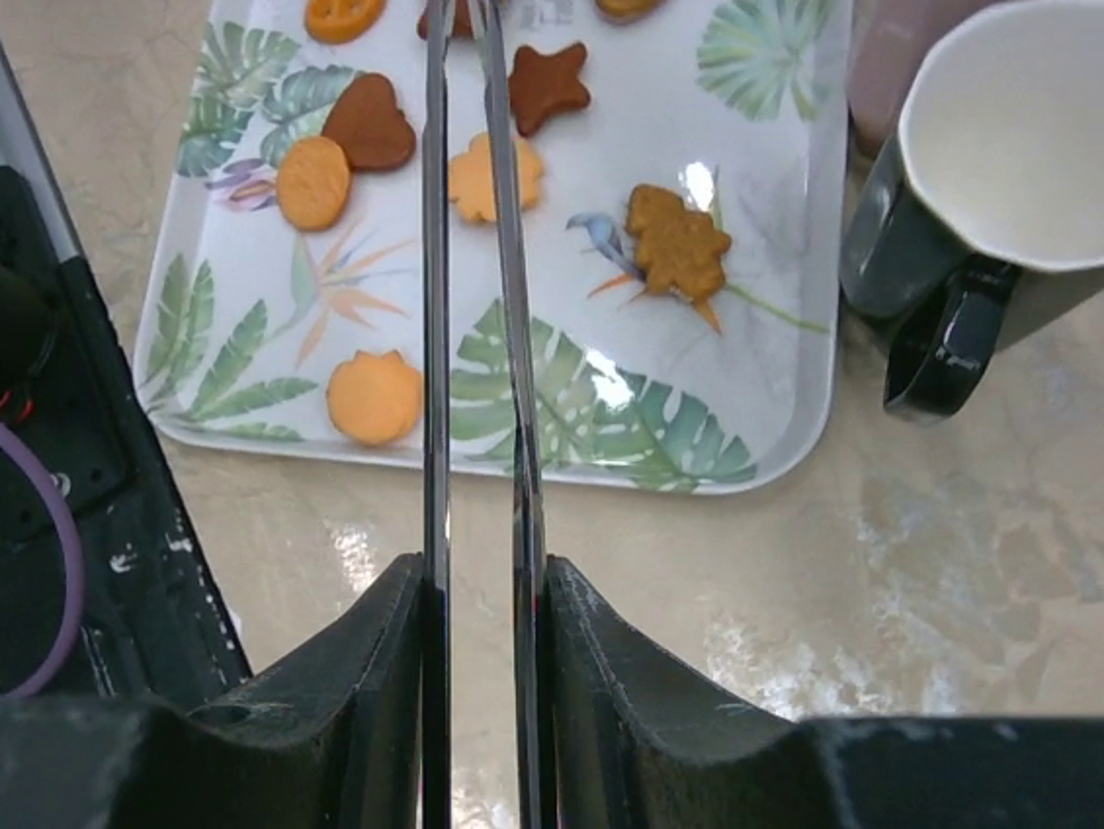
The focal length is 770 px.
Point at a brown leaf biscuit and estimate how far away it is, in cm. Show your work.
Location: (368, 126)
Edges: (346, 152), (396, 105)
Apparent size = √((396 - 346)² + (152 - 105)²) = 69 px
True size ≈ 3.2 cm
Distance from the camera = focal length · true size / apparent size = 770 · 3.2 / 69 = 35.7 cm
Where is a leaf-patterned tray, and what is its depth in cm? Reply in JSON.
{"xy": [716, 92], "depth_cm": 33.9}
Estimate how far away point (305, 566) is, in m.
0.34
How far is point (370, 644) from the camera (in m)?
0.10
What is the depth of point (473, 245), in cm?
34.6
